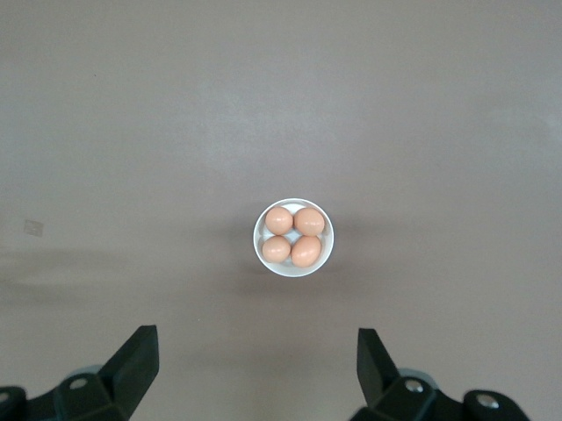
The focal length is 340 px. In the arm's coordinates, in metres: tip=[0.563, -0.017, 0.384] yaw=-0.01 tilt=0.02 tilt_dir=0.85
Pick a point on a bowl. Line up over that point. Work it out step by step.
Bowl: pixel (285, 267)
Where the gripper would land: (270, 229)
Error right in the image ~ 0.022 m
Error up in the image ~ -0.062 m
Image right, in the arm's axes = (cos(yaw), sin(yaw)) = (cos(-0.01), sin(-0.01)) = (1.000, -0.010)
Image up, in the arm's axes = (-sin(yaw), cos(yaw)) = (0.010, 1.000)
Move = error right * image right + error up * image up = 0.022 * (1.000, -0.010) + (-0.062) * (0.010, 1.000) = (0.021, -0.062) m
New position = tip + move = (0.563, -0.017) + (0.021, -0.062) = (0.584, -0.079) m
Distance to move = sqrt(0.021**2 + (-0.062)**2) = 0.065 m
Lined up already (within 0.02 m)? 0.065 >= 0.02, so no
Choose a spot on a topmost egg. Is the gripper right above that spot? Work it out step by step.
Topmost egg: pixel (277, 218)
Where the gripper would land: (270, 229)
Error right in the image ~ 0.011 m
Error up in the image ~ 0.016 m
Image right, in the arm's axes = (cos(yaw), sin(yaw)) = (cos(-0.01), sin(-0.01)) = (1.000, -0.010)
Image up, in the arm's axes = (-sin(yaw), cos(yaw)) = (0.010, 1.000)
Move = error right * image right + error up * image up = 0.011 * (1.000, -0.010) + 0.016 * (0.010, 1.000) = (0.011, 0.016) m
New position = tip + move = (0.563, -0.017) + (0.011, 0.016) = (0.574, -0.001) m
Distance to move = sqrt(0.011**2 + 0.016**2) = 0.019 m
Lined up (within 0.02 m)? 0.019 < 0.02, so yes
